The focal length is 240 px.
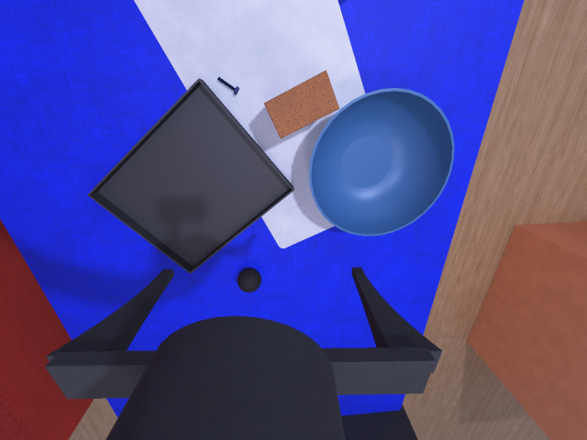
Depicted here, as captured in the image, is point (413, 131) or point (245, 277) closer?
point (413, 131)

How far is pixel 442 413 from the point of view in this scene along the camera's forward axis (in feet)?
6.586

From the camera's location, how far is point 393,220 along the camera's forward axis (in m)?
0.339

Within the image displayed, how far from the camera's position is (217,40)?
27.3 cm

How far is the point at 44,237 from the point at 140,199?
0.551 feet

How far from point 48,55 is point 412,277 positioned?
60.8 centimetres

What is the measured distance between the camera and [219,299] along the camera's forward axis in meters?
0.431

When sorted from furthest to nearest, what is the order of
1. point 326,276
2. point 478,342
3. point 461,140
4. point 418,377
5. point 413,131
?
point 478,342, point 326,276, point 461,140, point 413,131, point 418,377

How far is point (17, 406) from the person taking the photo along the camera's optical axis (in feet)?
1.620

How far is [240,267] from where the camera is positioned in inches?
15.95

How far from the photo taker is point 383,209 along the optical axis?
1.156 feet

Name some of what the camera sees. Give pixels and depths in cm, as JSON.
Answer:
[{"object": "box", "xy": [302, 104], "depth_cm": 24.3}, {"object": "tray", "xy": [193, 181], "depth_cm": 33.4}, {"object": "bolt", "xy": [225, 82], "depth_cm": 28.5}, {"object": "bowl", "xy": [382, 161], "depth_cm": 34.2}, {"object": "ball", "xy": [249, 280], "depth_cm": 37.4}]

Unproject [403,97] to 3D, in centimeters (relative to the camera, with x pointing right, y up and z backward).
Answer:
(12.6, 14.1, -27.1)

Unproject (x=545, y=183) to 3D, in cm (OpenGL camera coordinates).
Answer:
(124.7, 17.9, -116.7)

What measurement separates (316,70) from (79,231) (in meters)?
0.413

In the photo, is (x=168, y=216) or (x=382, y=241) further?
(x=382, y=241)

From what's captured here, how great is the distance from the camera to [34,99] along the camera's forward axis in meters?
0.284

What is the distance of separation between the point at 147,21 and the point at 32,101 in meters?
0.172
